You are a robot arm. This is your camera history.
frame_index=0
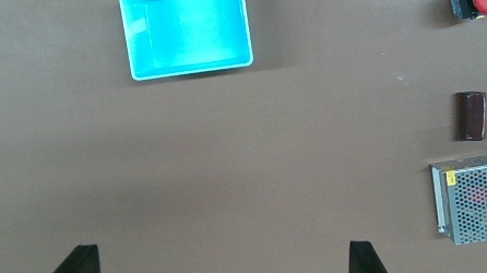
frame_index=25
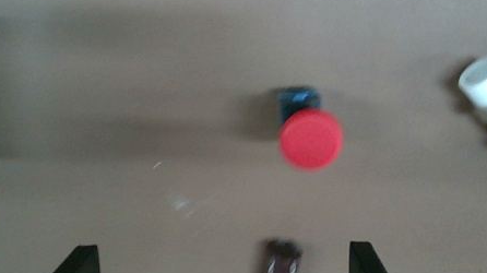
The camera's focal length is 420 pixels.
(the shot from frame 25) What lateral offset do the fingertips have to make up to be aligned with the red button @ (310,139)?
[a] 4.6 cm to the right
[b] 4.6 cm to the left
a
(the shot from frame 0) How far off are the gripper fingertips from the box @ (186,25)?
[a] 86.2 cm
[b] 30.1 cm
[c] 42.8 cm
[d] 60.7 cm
c
